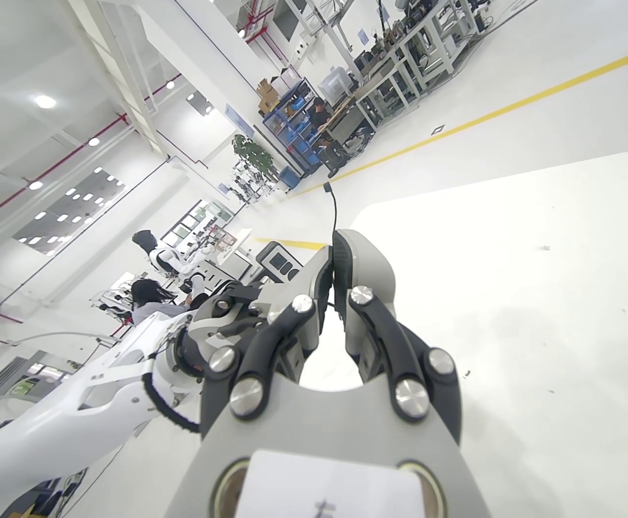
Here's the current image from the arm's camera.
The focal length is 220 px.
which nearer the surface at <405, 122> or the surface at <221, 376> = The surface at <221, 376>
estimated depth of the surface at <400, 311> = 0.40 meters
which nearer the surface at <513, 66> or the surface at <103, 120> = The surface at <513, 66>
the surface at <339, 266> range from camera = 0.12 meters
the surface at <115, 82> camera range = 4.77 meters
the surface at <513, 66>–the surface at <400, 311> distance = 2.99 meters
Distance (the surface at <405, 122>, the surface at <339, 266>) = 3.73 meters
